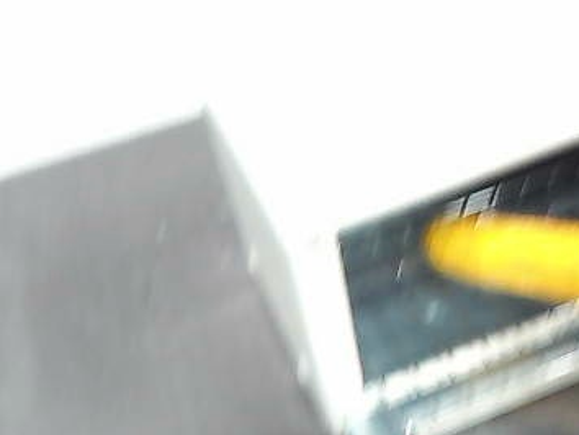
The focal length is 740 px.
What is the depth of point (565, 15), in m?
0.452
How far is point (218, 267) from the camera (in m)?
0.672
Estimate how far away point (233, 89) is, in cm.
46.7
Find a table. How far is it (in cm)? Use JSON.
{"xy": [4, 390], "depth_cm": 60.9}
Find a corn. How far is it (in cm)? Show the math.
Location: (534, 257)
Edges: (526, 296), (535, 217)
Size in pixels = √((535 − 526)² + (296 − 217)²) = 80 px
True size ≈ 4.9 cm
Distance from the camera = focal length × true size ÷ size in pixels = 740 × 4.9 ÷ 80 = 45.3 cm
